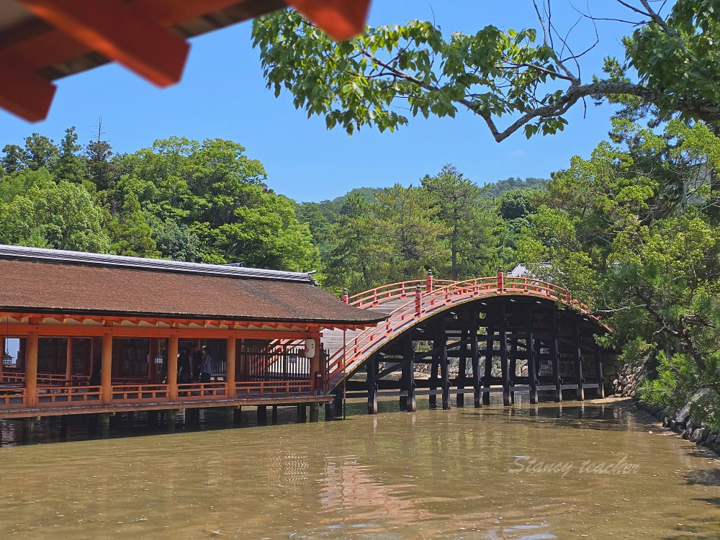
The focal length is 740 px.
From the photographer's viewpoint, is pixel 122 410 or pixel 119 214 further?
pixel 119 214

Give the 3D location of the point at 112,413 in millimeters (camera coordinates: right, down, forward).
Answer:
(-6388, 3710, 19109)

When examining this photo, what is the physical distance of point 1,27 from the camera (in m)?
2.60

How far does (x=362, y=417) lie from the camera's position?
24.0 m

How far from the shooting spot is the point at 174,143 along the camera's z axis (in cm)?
6244

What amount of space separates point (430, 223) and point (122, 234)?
19.9 m

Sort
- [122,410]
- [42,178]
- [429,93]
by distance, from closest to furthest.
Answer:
[429,93] → [122,410] → [42,178]

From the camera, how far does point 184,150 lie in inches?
2435

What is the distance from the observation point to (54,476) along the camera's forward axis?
13000mm

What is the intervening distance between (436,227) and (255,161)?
1513cm

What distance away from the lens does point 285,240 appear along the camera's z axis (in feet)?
173

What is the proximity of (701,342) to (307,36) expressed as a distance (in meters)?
8.28

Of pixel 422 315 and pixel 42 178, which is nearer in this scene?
pixel 422 315

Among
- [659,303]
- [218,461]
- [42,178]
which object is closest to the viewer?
[659,303]

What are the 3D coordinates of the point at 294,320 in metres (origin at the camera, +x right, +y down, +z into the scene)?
(-1.81, 1.39, 20.58)

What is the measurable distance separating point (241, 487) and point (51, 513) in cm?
308

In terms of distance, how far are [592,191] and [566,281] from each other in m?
4.04

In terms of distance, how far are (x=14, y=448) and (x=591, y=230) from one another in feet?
78.3

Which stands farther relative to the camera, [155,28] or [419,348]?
[419,348]

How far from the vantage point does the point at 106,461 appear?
14.7 m

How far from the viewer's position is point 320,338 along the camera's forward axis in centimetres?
2288

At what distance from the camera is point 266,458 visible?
50.7ft

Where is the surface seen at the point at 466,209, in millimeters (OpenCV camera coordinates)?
(8192, -4662, 56688)
